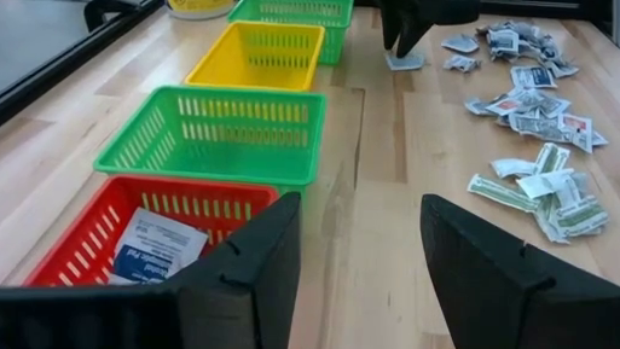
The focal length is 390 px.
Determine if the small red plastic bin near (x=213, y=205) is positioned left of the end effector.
yes

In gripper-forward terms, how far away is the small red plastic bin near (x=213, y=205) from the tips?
roughly 0.132 meters

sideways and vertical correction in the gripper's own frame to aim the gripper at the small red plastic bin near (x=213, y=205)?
0.087 meters to the left and 0.073 meters down

